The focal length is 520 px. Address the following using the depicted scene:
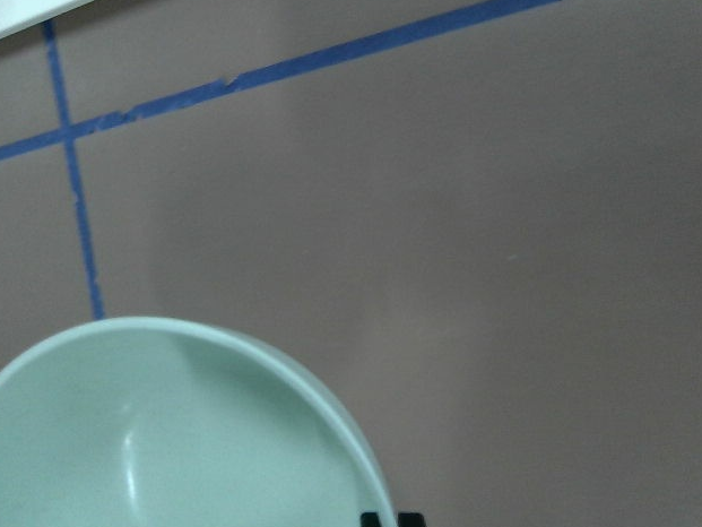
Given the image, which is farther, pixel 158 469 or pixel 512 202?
pixel 512 202

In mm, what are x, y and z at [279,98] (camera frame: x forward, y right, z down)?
(305, -42, -96)

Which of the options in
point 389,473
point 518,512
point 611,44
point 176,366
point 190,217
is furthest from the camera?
point 190,217

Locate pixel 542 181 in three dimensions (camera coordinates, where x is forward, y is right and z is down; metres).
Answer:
(0.261, 0.095, -0.041)

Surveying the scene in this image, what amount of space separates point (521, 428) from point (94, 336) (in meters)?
0.21

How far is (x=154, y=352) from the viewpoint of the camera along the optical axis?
7.47 inches

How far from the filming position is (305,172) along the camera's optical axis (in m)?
0.30

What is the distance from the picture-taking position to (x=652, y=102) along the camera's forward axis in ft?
0.80

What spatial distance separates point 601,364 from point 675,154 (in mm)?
105

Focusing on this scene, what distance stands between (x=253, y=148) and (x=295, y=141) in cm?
2.8

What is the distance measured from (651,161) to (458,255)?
0.328 ft

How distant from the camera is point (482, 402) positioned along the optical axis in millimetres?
281

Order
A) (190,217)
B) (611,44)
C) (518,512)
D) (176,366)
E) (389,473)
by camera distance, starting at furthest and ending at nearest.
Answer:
1. (190,217)
2. (389,473)
3. (518,512)
4. (611,44)
5. (176,366)

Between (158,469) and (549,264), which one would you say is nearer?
(158,469)

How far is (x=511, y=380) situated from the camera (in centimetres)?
27.5

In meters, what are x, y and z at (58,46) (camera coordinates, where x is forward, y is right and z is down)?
(0.357, -0.201, -0.149)

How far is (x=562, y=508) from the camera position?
27.1 centimetres

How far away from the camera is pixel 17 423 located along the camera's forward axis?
18.3 centimetres

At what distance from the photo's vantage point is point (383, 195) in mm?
289

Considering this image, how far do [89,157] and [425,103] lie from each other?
0.23 metres

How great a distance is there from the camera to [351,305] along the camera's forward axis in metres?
0.30

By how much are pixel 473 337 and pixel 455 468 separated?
7.4cm
